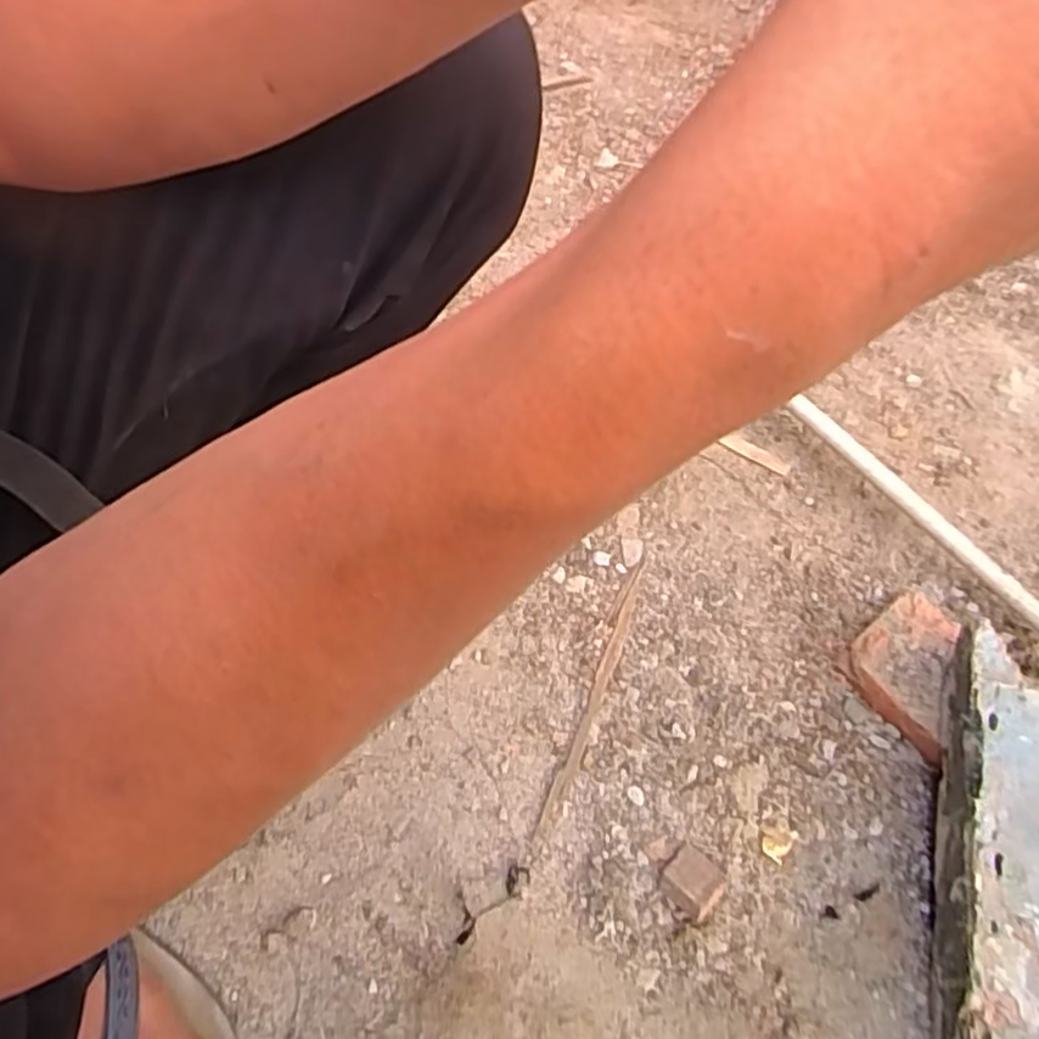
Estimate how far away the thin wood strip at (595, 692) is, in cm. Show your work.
Opposite edges: (644, 558), (533, 853)
Actual size ≈ 22.6 cm
Size in pixels = √((644 − 533)² + (853 − 558)²) = 315 px
Focal length ≈ 790 px
Distance = focal length × actual size / size in pixels = 790 × 22.6 / 315 = 56.7 cm
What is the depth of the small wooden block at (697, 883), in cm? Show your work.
Opposite edges: (666, 862), (717, 904)
Actual size ≈ 4.1 cm
Size in pixels = √((717 − 666)² + (904 − 862)²) = 66 px
Distance = focal length × actual size / size in pixels = 790 × 4.1 / 66 = 49.1 cm
